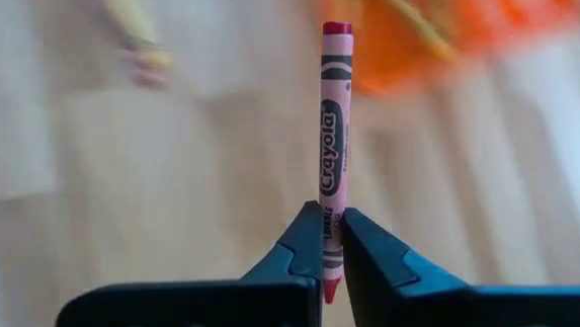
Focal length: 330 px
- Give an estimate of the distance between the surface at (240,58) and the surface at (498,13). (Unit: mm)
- 152 mm or so.
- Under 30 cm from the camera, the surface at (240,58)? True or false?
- True.
